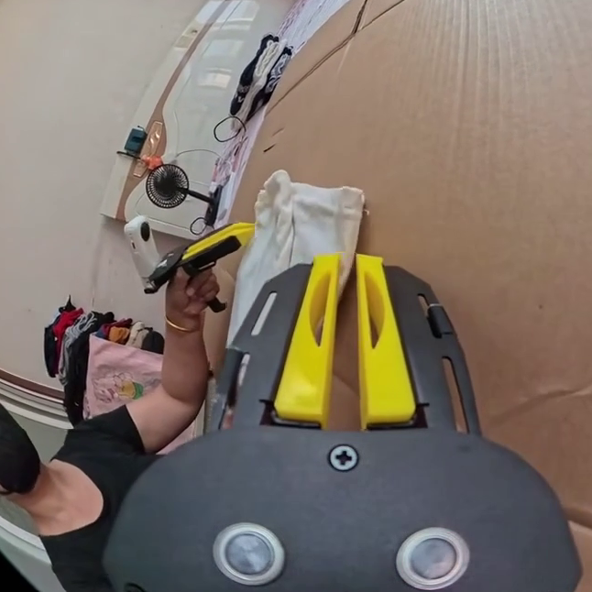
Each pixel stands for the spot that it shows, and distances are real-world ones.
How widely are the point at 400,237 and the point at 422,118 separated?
0.144 meters

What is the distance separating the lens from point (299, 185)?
392 millimetres

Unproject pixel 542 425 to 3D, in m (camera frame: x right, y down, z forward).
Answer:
(0.149, 0.091, 0.104)

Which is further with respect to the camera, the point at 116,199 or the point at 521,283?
the point at 116,199

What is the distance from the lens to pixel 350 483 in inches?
1.76

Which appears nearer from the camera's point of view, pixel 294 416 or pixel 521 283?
pixel 294 416

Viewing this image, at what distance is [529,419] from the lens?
0.112 meters

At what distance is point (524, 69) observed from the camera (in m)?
0.105

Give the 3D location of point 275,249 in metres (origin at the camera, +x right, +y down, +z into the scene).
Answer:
(-0.037, -0.080, 0.450)

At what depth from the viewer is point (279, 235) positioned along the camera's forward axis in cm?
39.9

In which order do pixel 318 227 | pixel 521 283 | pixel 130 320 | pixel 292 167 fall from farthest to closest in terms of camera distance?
pixel 130 320 → pixel 292 167 → pixel 318 227 → pixel 521 283

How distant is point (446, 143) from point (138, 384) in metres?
1.972

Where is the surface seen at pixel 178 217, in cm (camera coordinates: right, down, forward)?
(-88.3, -54.3, 176.2)

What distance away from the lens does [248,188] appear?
34.47 inches

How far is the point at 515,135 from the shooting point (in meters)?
0.128

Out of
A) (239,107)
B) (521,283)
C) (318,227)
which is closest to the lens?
(521,283)

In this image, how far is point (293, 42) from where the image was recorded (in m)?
1.068

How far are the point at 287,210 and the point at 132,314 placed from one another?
2117 mm

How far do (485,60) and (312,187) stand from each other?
29.3cm

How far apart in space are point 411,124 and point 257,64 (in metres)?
1.320

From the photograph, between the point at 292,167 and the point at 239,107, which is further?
the point at 239,107

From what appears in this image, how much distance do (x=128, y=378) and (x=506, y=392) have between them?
1.953 m

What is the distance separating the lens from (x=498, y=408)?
13.4 cm
